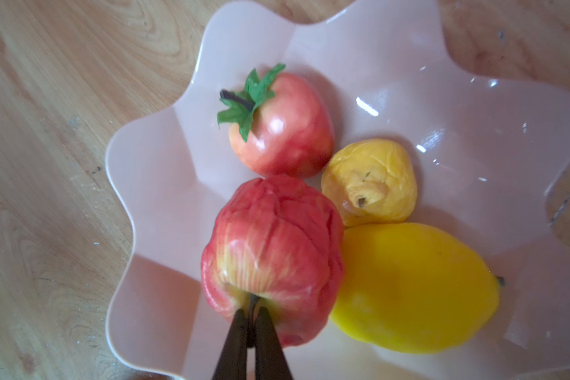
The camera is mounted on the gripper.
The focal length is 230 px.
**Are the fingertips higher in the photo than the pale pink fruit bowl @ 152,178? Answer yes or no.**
No.

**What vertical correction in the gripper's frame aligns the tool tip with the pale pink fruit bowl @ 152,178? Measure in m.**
The gripper should go 0.03 m up.

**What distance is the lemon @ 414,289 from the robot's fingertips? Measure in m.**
I estimate 0.08 m.

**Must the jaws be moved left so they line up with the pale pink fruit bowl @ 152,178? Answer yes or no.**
yes

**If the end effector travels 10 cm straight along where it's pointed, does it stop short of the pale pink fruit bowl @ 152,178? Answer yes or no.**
no

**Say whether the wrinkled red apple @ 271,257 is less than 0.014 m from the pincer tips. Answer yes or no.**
no

